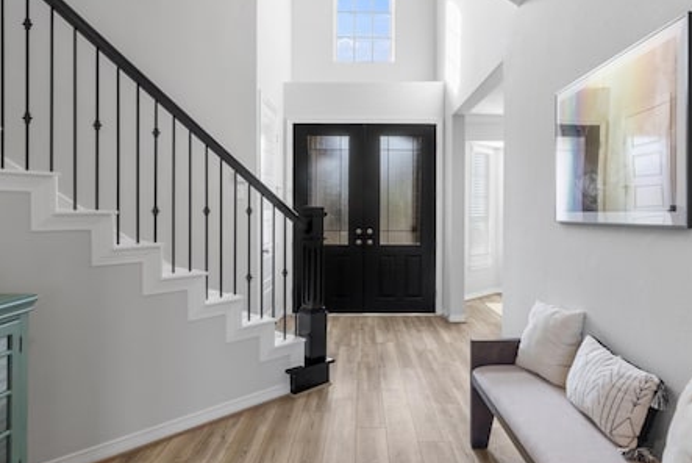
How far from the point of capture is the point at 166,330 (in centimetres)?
296

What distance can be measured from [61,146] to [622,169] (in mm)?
3575

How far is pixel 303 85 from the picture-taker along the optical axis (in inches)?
241

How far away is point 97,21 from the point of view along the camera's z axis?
149 inches

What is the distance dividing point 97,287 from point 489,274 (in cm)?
617

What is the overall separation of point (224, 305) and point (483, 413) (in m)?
1.65

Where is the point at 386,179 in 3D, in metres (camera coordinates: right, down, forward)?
(0.50, -0.64, 6.19)

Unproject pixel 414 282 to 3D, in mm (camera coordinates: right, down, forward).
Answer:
(845, 615, 6252)

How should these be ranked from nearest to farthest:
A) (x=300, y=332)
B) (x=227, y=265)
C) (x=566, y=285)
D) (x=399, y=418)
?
(x=566, y=285)
(x=399, y=418)
(x=300, y=332)
(x=227, y=265)

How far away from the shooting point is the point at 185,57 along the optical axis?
166 inches

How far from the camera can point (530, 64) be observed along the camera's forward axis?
3.06 metres

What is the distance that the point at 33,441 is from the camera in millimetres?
2511

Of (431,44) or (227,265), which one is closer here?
(227,265)

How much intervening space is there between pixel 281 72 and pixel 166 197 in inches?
107

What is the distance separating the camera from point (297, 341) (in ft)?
12.2

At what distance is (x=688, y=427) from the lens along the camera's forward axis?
1.38 metres

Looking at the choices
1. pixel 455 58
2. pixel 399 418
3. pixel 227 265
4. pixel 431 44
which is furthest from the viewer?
pixel 431 44

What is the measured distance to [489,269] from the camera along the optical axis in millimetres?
7743

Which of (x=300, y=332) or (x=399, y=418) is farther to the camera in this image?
(x=300, y=332)

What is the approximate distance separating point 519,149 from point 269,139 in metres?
2.95

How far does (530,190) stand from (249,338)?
2037mm

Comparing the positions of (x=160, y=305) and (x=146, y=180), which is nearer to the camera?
(x=160, y=305)

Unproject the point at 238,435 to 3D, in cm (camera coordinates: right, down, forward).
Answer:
(-61, 116, 297)
